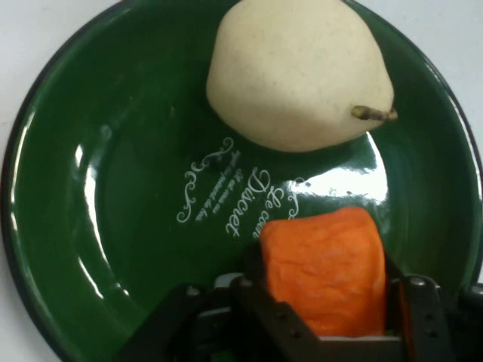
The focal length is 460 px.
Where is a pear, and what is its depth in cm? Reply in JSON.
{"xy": [294, 72], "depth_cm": 19.3}
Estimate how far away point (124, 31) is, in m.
0.23
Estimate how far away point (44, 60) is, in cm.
24.8
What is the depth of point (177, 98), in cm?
24.6
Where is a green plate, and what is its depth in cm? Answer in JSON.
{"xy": [114, 226], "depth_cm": 22.6}
